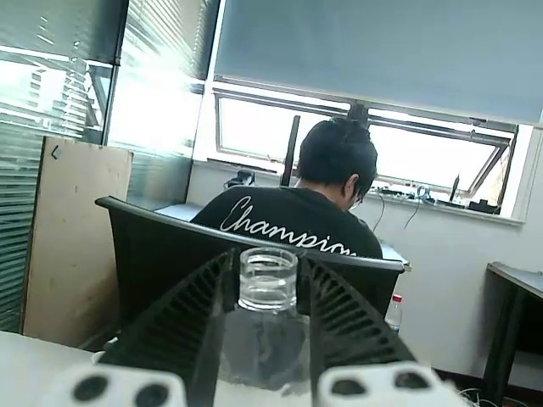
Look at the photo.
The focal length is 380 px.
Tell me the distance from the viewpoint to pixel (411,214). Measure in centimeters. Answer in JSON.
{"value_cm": 205.7}
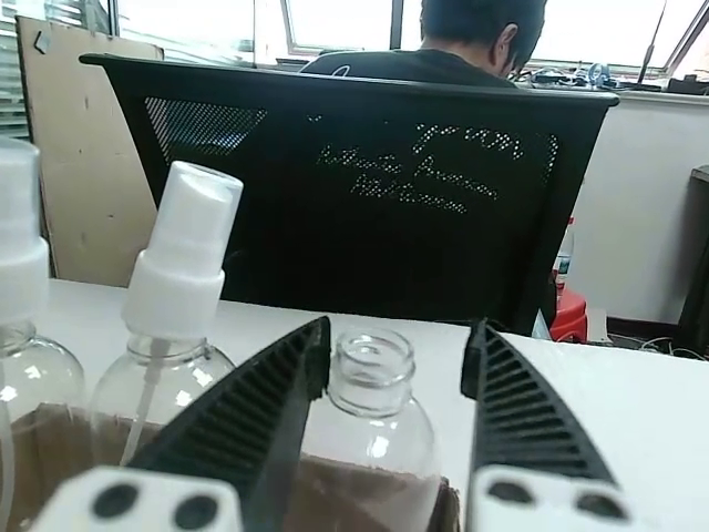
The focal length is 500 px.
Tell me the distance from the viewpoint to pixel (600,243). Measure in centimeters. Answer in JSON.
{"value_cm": 193.1}
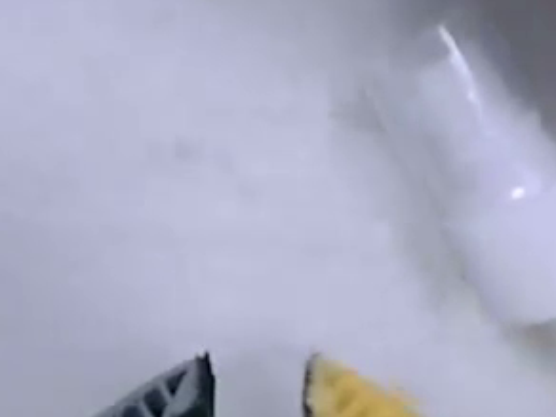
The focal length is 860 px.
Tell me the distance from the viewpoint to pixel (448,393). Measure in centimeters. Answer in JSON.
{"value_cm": 16.0}
